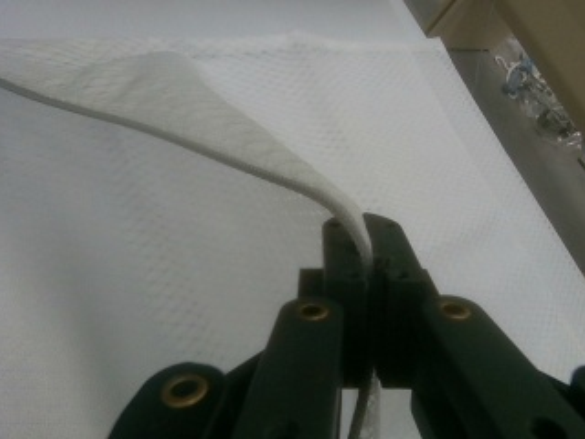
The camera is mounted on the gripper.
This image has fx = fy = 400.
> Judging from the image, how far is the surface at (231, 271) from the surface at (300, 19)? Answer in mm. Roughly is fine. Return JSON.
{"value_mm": 230}
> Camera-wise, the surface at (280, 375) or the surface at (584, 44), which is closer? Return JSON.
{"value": "surface at (280, 375)"}
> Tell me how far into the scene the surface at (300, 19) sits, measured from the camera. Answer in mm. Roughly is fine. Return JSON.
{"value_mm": 333}
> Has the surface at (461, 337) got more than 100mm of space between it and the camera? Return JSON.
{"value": false}
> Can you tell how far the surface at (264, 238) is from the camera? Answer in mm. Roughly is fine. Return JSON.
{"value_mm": 236}
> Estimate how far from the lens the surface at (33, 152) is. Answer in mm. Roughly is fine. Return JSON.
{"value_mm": 207}
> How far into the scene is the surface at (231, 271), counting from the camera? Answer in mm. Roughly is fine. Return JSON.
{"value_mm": 221}
